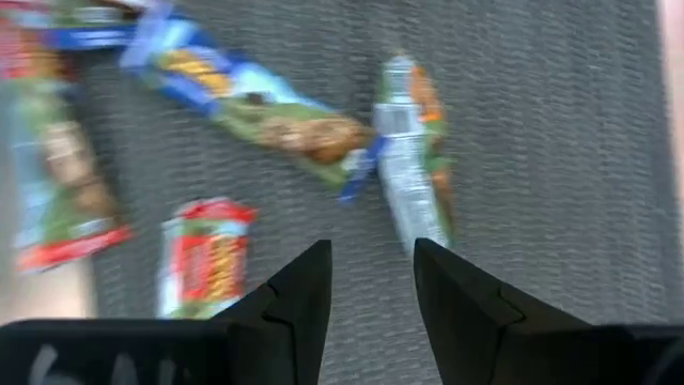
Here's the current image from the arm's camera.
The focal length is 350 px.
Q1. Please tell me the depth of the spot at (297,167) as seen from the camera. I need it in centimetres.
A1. 19.3

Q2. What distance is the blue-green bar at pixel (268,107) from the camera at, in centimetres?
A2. 17.4

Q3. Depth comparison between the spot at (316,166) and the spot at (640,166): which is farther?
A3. spot at (640,166)

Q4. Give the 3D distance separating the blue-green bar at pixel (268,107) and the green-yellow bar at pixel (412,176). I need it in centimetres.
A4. 8.5

